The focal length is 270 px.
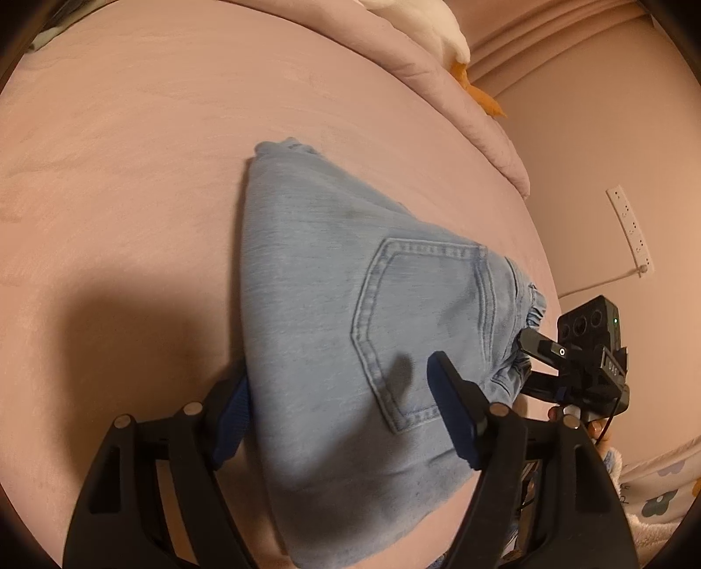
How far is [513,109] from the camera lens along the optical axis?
3.560ft

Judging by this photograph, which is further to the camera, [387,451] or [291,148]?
[291,148]

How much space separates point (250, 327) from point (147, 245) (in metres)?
0.062

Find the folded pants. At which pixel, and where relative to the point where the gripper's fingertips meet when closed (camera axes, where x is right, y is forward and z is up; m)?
[351,332], offset (0.000, -0.014, 0.014)

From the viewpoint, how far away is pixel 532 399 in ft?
0.991

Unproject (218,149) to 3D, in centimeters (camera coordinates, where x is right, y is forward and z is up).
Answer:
(-7.9, 12.9, 8.0)

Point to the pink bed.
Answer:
(132,175)

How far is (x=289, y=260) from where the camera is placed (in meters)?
0.107

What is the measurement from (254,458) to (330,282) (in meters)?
0.086

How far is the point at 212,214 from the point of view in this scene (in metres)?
0.117

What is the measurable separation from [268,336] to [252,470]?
0.203ft

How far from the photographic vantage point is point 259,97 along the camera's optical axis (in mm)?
163

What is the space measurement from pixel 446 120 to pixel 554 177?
923 millimetres

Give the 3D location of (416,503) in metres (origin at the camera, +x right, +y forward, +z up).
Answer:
(0.033, 0.101, -0.112)

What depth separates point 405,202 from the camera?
0.230 metres

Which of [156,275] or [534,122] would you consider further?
[534,122]

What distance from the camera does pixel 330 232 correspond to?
0.398ft

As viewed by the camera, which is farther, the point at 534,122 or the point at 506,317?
the point at 534,122

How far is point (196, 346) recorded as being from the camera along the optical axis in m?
0.095
